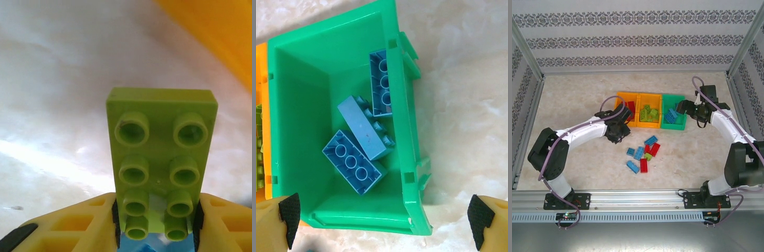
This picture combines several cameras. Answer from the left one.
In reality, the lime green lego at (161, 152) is three centimetres wide.
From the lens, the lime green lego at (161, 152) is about seven centimetres away.
